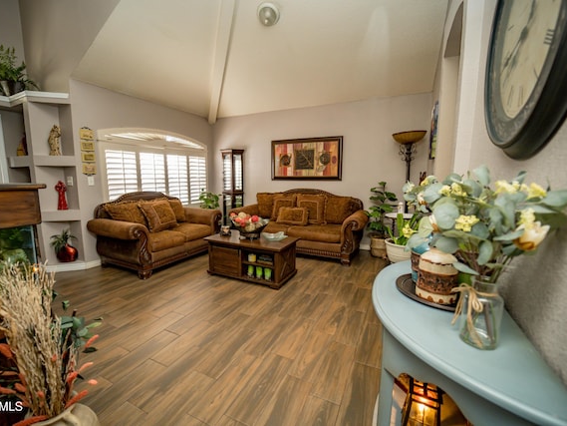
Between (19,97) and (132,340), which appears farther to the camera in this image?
(19,97)

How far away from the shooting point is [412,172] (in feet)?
13.8

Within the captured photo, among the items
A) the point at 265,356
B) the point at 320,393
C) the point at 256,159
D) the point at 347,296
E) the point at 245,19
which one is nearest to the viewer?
the point at 320,393

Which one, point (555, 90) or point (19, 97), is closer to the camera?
point (555, 90)

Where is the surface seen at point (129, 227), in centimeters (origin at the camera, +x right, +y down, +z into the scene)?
(-190, 18, 306)

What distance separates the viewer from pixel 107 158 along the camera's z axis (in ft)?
12.3

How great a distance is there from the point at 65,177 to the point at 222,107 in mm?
3018

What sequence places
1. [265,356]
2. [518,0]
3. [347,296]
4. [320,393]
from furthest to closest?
[347,296]
[265,356]
[320,393]
[518,0]

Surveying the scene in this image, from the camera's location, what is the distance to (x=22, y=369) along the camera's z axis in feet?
2.70

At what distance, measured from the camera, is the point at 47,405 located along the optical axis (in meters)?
0.87

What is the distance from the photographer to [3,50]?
329 centimetres

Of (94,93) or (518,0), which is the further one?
(94,93)

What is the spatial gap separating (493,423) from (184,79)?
4.92 meters

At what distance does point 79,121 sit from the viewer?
11.1 feet

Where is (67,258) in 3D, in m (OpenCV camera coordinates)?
(-3.04, 0.64, 3.45)

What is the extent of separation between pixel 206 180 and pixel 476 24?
510 cm

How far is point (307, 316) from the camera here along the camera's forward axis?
93.8 inches

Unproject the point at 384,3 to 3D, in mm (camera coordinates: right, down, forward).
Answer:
(1095, -2301, 2872)

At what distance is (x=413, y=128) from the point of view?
418 centimetres

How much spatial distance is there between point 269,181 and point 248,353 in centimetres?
380

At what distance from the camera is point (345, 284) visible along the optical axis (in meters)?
3.11

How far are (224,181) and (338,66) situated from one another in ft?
10.0

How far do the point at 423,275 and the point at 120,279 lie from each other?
3465 mm
